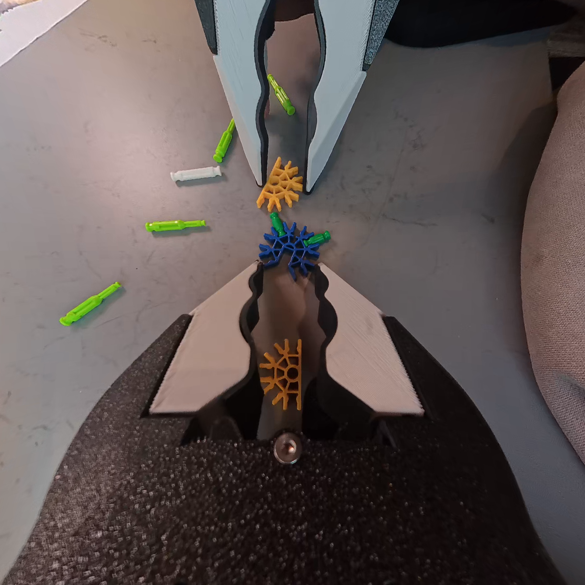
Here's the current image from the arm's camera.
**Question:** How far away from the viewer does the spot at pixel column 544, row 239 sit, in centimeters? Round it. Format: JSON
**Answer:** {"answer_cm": 13}

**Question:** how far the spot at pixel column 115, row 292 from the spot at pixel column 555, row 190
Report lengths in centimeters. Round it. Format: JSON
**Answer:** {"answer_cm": 25}

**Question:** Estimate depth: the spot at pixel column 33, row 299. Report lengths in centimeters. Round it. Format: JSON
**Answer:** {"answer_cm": 15}

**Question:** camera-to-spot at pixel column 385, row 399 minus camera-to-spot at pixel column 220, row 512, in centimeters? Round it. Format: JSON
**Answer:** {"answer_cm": 2}

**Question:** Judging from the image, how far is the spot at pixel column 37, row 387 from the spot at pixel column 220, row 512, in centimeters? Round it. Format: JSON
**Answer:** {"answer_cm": 16}

